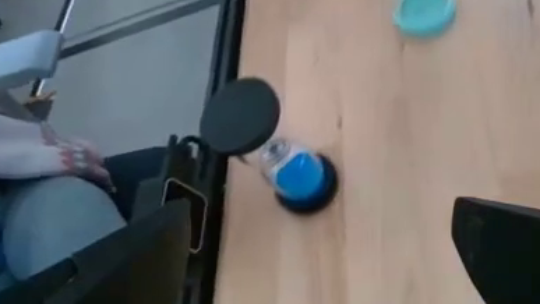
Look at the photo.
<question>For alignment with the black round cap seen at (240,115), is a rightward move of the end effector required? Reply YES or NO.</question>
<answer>NO</answer>
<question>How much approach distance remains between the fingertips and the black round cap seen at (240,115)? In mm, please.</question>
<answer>138</answer>
